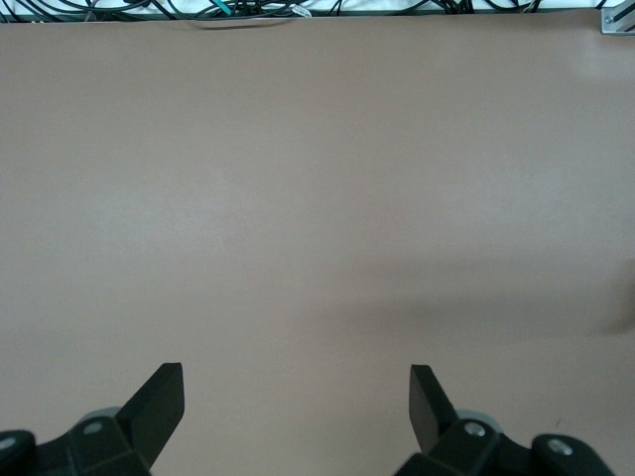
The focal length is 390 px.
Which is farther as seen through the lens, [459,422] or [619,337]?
[619,337]

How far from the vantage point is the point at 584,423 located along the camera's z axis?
64.1 cm

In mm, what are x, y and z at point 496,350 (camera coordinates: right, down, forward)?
(292, 180, 633)

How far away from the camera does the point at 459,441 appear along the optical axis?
9.9 cm

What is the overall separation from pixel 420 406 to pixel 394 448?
576mm

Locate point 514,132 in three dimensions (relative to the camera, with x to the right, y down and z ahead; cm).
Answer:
(32.0, -18.1, 63.0)

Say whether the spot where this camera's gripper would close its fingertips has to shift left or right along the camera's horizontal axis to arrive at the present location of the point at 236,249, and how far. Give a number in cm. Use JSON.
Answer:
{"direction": "left", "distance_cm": 12.4}

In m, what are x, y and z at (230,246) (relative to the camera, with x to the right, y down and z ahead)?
(-0.144, 0.007, 0.615)

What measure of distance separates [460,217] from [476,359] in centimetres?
23.6

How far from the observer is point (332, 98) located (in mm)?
618

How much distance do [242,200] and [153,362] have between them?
0.971 feet

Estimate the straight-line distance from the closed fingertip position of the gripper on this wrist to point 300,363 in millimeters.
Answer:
477

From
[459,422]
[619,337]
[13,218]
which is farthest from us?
[619,337]

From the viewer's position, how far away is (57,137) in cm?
60.2

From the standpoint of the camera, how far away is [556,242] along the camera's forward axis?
635 millimetres

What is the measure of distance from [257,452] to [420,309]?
0.35m

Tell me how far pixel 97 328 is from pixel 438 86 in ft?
2.21

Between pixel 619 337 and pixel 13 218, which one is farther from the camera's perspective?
pixel 619 337

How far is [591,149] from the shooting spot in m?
0.64

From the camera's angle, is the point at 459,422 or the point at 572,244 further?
the point at 572,244

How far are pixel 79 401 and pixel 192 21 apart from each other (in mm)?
634

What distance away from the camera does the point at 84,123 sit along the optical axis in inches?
23.76

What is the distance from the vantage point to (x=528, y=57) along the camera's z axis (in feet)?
2.06

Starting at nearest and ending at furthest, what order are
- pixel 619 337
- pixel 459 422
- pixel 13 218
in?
pixel 459 422, pixel 13 218, pixel 619 337

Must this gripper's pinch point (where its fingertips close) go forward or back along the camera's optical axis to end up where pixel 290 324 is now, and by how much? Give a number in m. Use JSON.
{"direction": "forward", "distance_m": 0.456}

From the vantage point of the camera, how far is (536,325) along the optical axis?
2.086ft

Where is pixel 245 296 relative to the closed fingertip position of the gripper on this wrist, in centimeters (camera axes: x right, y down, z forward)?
(-11.0, 2.4, 45.2)
